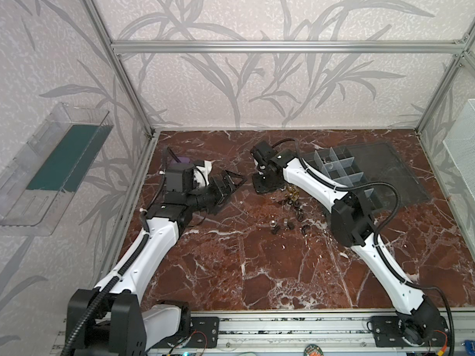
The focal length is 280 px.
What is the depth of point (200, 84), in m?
1.108
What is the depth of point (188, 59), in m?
1.023
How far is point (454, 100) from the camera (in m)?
1.066
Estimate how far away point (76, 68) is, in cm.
83.3
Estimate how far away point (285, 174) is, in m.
0.768
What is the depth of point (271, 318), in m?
0.785
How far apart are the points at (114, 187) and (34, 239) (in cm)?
35.0
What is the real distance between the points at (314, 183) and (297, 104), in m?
0.565
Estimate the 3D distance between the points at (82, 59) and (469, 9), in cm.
120.8
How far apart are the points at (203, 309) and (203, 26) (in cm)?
86.6
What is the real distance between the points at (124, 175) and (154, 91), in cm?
34.5
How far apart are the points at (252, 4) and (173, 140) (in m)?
0.634
